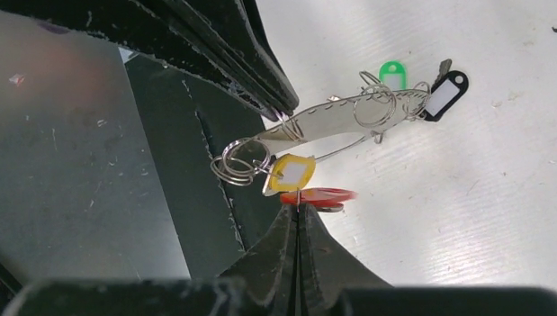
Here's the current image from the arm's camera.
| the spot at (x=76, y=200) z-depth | 45 cm |
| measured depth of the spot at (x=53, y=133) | 47 cm |
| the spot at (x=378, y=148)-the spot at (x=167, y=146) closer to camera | the spot at (x=378, y=148) |
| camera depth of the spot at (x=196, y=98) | 40 cm |
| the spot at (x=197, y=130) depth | 40 cm |
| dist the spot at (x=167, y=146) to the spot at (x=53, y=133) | 16 cm |
